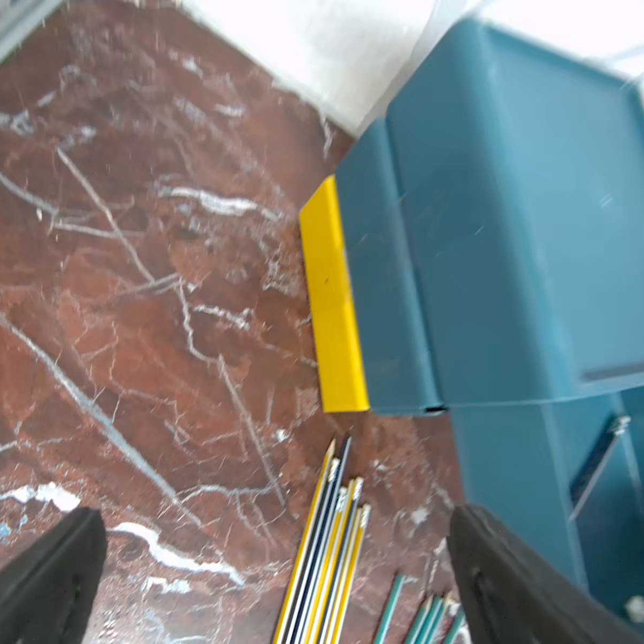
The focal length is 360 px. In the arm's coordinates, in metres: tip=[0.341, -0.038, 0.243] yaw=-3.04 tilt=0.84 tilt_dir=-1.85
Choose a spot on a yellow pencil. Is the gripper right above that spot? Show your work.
Yellow pencil: at (322, 479)
Spot straight below the gripper: (169, 465)
Gap right in the image ≈ 0.140 m
Gap up in the image ≈ -0.015 m
Image right, in the arm's axes = (cos(yaw), sin(yaw)) = (cos(-3.04), sin(-3.04)) = (-0.995, -0.101)
Image up, in the arm's axes = (-sin(yaw), cos(yaw)) = (0.101, -0.995)
Move = gap right · image right + gap up · image up = 0.140 · (-0.995, -0.101) + (-0.015) · (0.101, -0.995) = (-0.141, 0.001) m
New position = tip + move = (0.341, -0.038) + (-0.141, 0.001) = (0.200, -0.037) m
Distance to move = √((-0.141)² + 0.001²) = 0.141 m
Lined up (within 0.02 m)? 0.141 ≥ 0.02, so no
